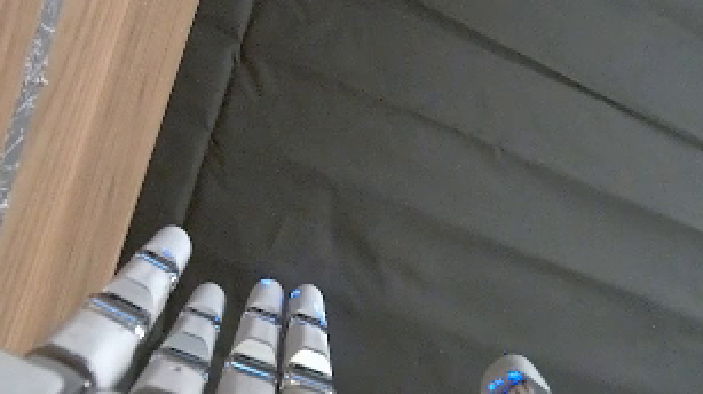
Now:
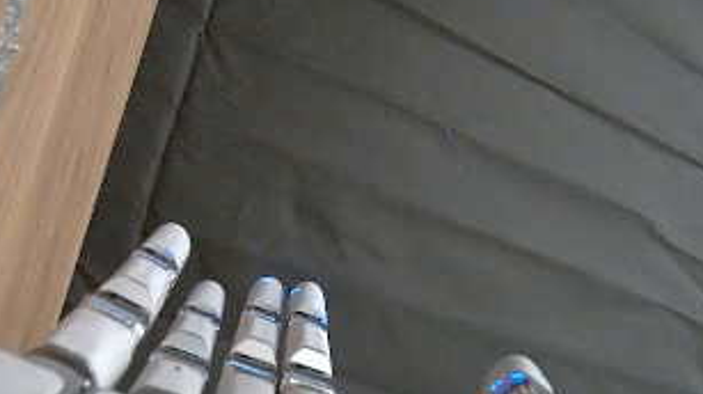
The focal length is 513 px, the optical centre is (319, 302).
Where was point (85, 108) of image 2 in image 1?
[118, 137]
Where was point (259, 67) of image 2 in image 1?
[296, 87]
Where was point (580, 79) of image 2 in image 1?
[640, 90]
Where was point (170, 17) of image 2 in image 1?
[205, 37]
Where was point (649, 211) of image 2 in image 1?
out of view
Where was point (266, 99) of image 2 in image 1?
[303, 120]
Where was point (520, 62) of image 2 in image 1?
[575, 75]
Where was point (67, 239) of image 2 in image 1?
[99, 269]
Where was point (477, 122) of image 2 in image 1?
[527, 139]
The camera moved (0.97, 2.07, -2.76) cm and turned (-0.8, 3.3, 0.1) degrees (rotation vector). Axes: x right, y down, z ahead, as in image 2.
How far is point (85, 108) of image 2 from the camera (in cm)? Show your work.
Same point in image 1: (118, 137)
Lens distortion: small, but non-square pixels can throw off triangulation
Estimated depth ≈ 41.3 cm
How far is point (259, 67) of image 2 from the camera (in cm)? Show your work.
Same point in image 1: (296, 87)
Lens distortion: small, but non-square pixels can throw off triangulation
Estimated depth ≈ 53.5 cm
